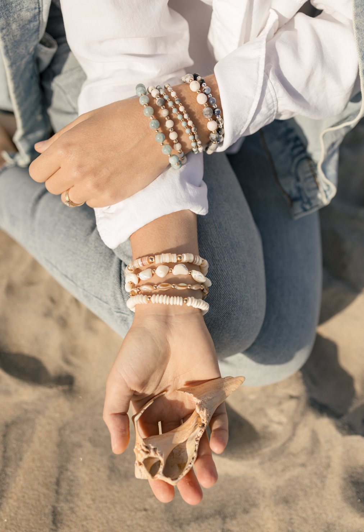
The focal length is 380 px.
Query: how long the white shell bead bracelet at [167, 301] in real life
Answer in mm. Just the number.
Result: 64
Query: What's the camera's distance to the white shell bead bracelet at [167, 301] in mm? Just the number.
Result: 298
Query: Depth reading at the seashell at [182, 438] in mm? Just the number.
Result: 288
